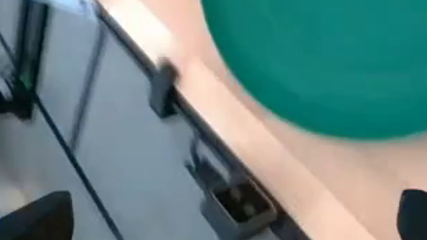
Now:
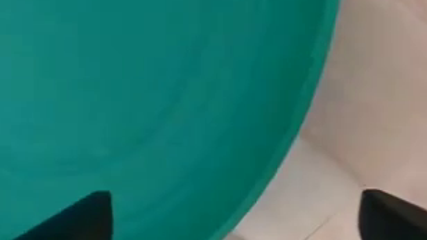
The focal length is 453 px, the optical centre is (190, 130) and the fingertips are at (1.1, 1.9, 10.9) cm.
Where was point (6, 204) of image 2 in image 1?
[352, 89]
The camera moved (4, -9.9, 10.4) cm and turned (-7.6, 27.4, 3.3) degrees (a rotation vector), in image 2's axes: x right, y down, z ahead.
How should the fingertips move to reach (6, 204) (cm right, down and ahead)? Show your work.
Match in image 1: (352, 89)
Lens distortion: small
With the camera's turn undone = (352, 89) rotated by (7.6, -27.4, -3.3) degrees = (125, 27)
Shift in y = 27 - 204 = -177 px
Pixels from centre = 27 - 130 = -103 px
Depth = (focal length * move down - pixels from centre * move ahead) / shift = (453 * (-9.9) - (-103) * 10.4) / (-177) = (-4484.7 - (-1071.2)) / (-177) = -3413.5 / (-177) = 19.3 cm
Right of the camera = (x - centre x) * depth / focal length = (6 - 190) * 19.3 / 453 = -7.8 cm
Down from the camera = (y - centre y) * depth / focal length = (204 - 130) * 19.3 / 453 = 3.2 cm
Offset = (right, down, depth) - fingertips = (-7.8, 3.2, 19.3) - (1.1, 1.9, 10.9) = (-8.9, 1.3, 8.4) cm
Is that point where the fingertips would close? no
